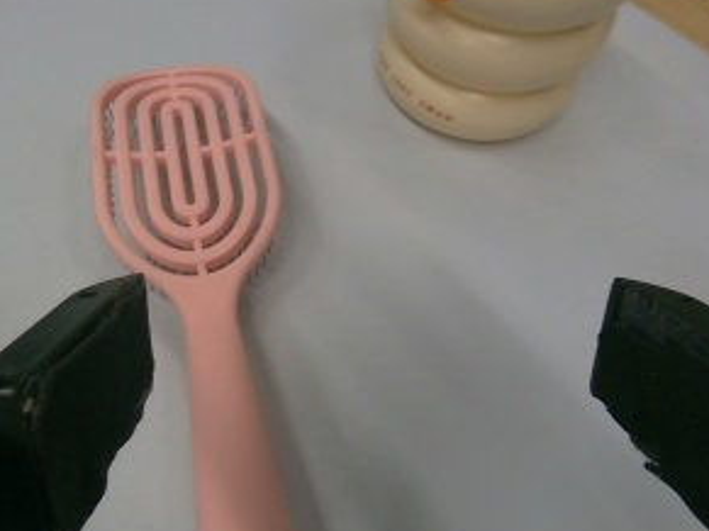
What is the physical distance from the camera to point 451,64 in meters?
0.230

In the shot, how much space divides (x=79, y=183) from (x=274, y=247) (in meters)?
0.098

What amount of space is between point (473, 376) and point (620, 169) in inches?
5.47

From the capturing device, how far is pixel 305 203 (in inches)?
9.76

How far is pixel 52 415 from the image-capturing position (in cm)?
6.1

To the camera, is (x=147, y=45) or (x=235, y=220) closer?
(x=235, y=220)

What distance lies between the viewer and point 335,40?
0.299 m

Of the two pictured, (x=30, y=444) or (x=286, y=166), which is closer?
(x=30, y=444)

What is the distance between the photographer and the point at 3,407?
5.7 centimetres

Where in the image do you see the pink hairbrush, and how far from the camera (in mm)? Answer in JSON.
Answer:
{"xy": [196, 264], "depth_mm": 199}

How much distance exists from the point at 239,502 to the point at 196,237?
97mm

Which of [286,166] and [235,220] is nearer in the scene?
[235,220]

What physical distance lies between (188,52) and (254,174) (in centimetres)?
11.1

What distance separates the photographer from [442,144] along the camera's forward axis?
271 millimetres

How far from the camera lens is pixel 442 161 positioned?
266 mm

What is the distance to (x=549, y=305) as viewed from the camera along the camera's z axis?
0.773ft

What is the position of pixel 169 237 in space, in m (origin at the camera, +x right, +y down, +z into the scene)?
(-0.072, -0.011, 0.202)

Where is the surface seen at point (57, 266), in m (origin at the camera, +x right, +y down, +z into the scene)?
(-0.129, 0.000, 0.220)
